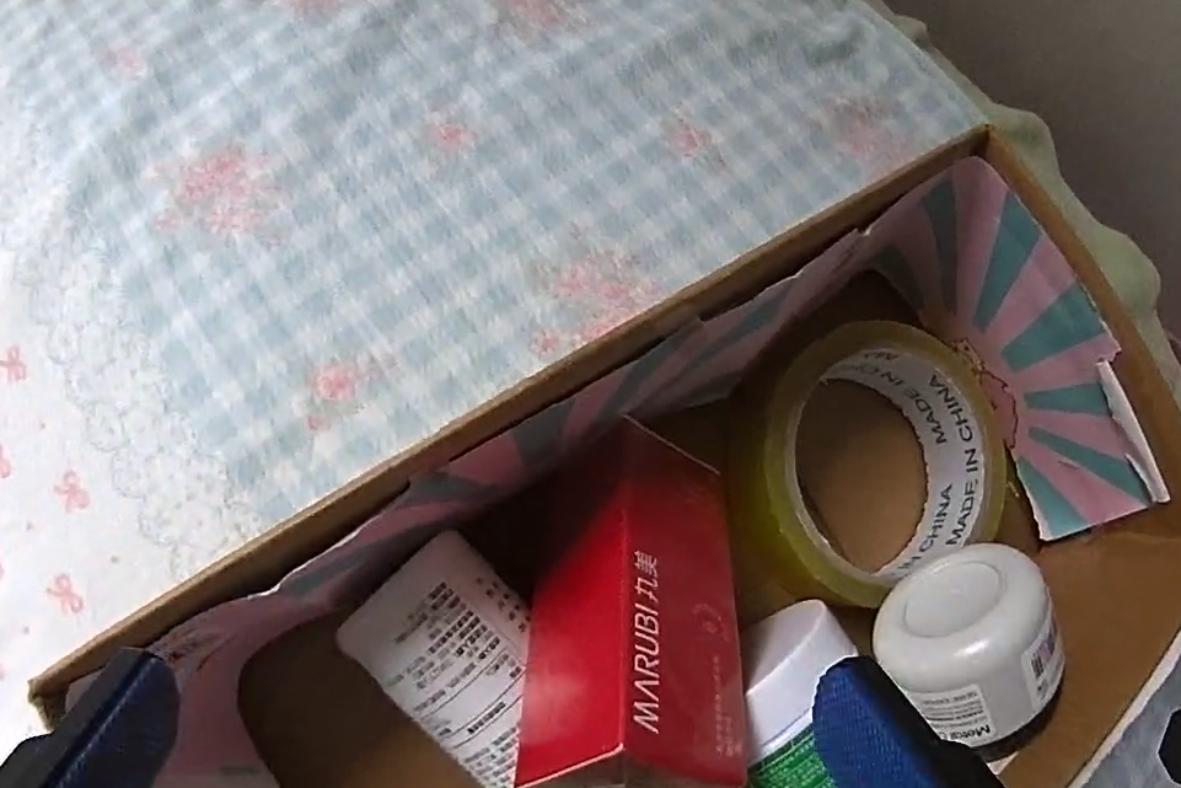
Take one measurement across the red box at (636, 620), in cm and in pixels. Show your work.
Physical size ≈ 5.6 cm
Edge pixels: (532, 611), (736, 629)
Size in pixels = √((736 - 532)² + (629 - 611)²) = 205 px
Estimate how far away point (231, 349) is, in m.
0.26
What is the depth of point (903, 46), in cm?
30.7
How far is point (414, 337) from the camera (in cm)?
26.8
